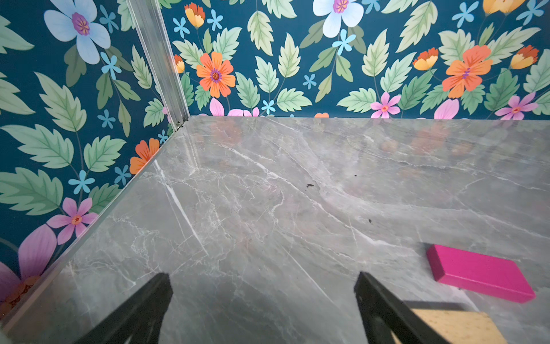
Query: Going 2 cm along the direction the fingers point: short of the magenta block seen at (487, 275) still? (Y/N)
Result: Y
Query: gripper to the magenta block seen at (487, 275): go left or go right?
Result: right
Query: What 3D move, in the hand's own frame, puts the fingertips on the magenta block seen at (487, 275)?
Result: right 18.5 cm, down 5.6 cm, forward 4.5 cm
